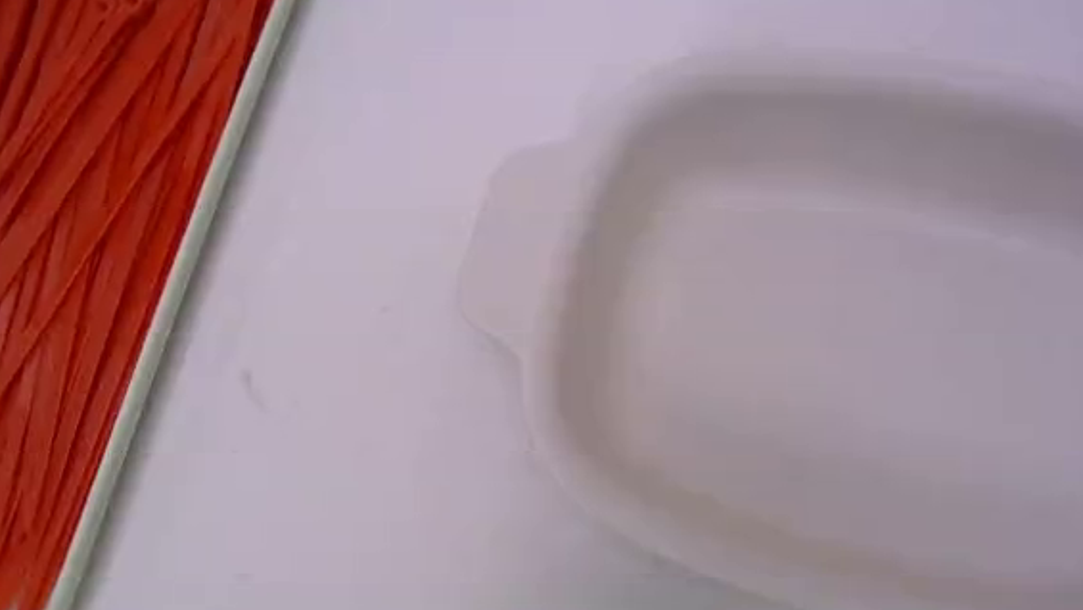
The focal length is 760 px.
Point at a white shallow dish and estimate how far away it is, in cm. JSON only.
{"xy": [807, 304], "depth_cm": 23.2}
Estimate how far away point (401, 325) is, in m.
0.26
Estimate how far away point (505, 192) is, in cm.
21.1
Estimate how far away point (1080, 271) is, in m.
0.22
